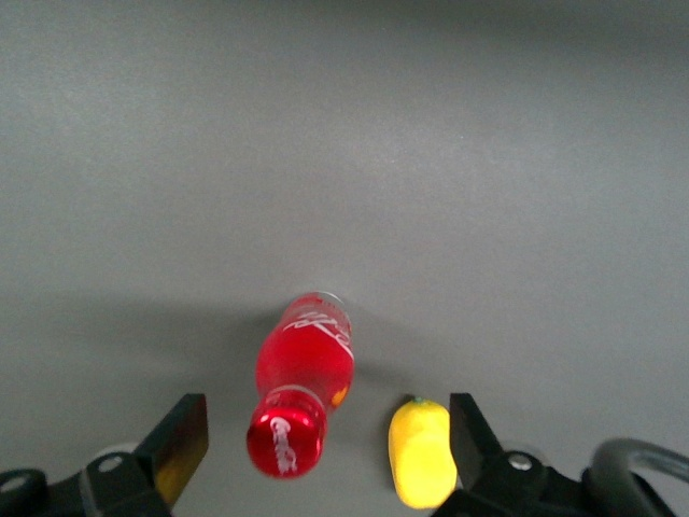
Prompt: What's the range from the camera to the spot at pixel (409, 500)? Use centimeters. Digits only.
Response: 29.2

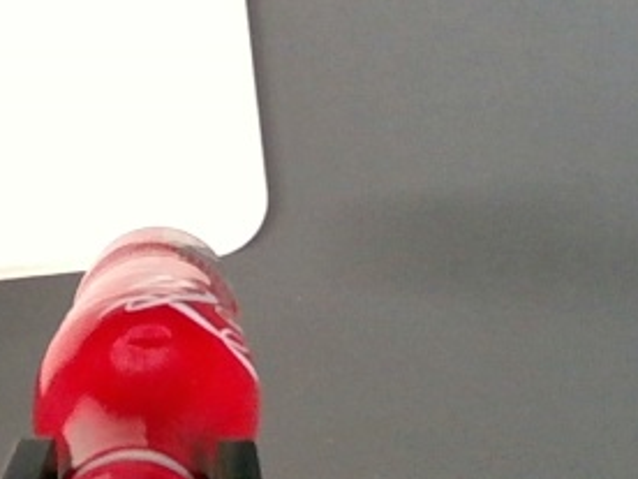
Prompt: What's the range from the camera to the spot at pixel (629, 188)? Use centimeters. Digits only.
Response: 55.0

